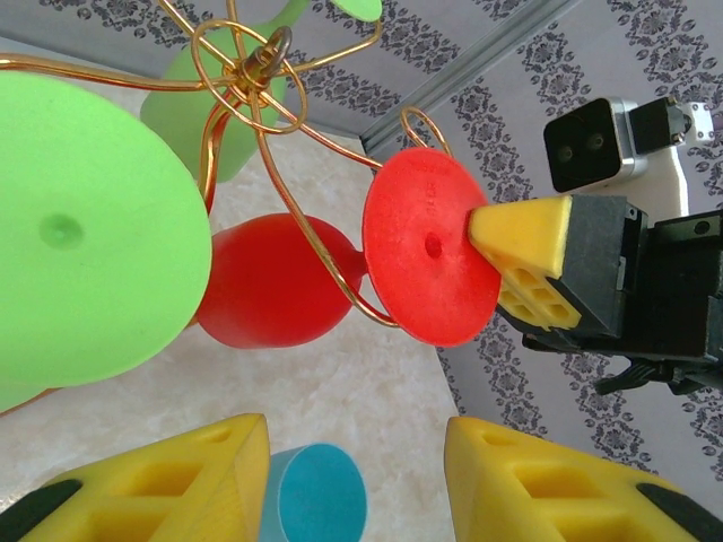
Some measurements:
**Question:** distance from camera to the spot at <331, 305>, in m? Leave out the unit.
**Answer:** 0.215

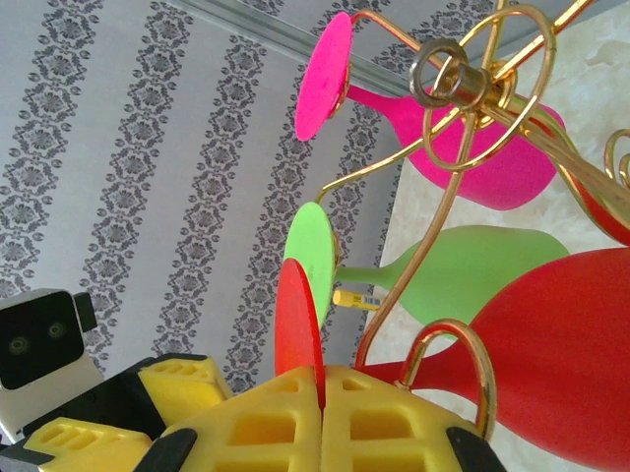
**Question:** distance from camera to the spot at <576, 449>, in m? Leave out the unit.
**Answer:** 0.117

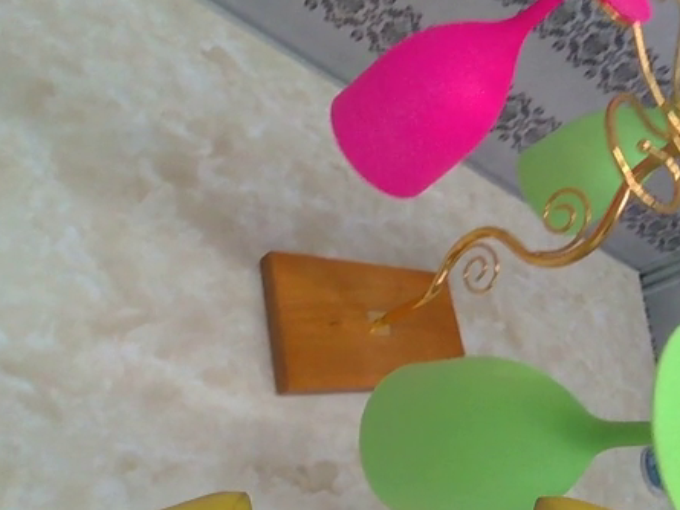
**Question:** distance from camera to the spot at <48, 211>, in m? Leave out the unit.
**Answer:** 0.439

